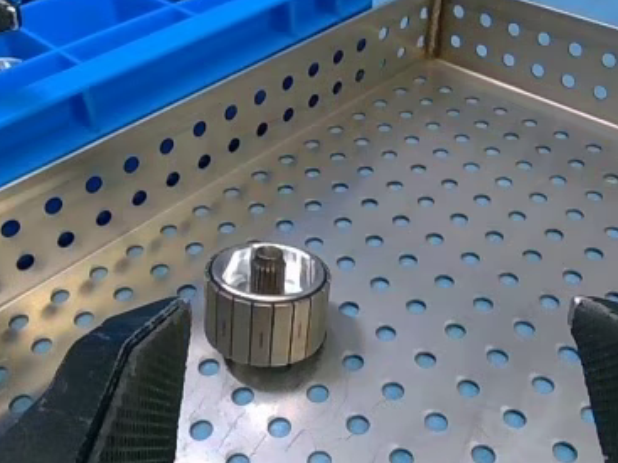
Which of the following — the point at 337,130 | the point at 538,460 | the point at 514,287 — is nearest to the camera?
the point at 538,460

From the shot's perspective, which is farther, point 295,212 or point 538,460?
point 295,212

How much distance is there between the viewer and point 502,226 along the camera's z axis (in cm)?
23.9

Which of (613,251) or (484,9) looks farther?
(484,9)

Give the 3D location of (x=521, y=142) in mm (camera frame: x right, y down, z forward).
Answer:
(88, -37, 278)

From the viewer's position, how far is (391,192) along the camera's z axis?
255 millimetres

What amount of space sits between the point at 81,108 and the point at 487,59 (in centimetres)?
19.6

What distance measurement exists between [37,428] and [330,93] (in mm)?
247

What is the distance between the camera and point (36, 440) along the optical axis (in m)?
0.064

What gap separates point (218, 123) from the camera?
25.5 centimetres

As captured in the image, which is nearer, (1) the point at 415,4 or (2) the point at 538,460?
(2) the point at 538,460

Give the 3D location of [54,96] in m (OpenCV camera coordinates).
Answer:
(-0.078, -0.041, 0.203)

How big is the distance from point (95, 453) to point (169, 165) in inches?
7.48

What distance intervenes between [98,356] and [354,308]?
0.469 ft

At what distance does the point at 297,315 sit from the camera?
18.6 cm

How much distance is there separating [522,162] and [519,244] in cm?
5.2

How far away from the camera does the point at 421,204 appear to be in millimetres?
251

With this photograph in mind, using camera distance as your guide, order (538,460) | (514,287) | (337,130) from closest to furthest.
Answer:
1. (538,460)
2. (514,287)
3. (337,130)

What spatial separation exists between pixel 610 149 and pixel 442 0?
0.114 m

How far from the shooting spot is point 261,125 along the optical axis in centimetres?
27.6

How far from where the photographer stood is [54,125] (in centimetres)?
21.1

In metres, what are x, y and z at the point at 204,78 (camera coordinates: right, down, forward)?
(-0.039, -0.058, 0.252)

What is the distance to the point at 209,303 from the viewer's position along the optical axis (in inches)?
7.68
